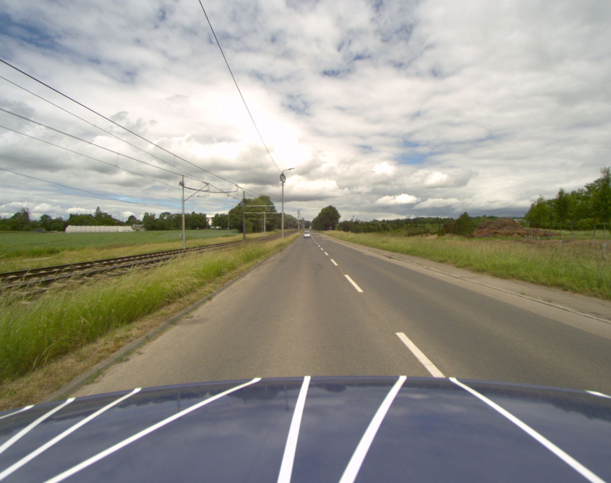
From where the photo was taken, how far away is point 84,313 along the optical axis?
144 inches

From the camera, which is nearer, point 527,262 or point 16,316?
point 16,316

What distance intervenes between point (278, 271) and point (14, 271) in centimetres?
1360

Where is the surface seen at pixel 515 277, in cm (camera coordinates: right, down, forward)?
(679, 116, 914)

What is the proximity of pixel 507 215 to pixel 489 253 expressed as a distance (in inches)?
2671

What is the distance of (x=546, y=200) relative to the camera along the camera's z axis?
28.7 metres

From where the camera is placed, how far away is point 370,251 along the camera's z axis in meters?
23.3

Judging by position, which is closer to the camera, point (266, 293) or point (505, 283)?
point (266, 293)

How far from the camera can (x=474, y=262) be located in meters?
12.0

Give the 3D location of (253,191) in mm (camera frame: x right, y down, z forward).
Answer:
(-6062, -5807, 32952)

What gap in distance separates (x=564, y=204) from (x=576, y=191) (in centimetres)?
842

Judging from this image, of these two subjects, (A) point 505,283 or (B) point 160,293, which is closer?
(B) point 160,293

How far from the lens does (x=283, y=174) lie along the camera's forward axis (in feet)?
107

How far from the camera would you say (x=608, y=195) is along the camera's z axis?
1504 centimetres

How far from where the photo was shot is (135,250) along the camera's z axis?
25.4m

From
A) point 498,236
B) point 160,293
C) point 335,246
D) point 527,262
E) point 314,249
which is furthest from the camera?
point 498,236

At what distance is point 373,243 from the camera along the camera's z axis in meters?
30.1

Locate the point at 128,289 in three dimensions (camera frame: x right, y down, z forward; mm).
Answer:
(-2909, 789, 4689)

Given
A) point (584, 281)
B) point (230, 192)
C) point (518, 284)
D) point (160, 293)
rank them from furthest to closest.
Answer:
point (230, 192), point (518, 284), point (584, 281), point (160, 293)

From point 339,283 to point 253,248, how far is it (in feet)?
22.4

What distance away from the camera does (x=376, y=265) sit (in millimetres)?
14334

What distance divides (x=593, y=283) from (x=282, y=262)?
12.5 meters

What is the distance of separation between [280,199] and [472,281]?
25596 mm
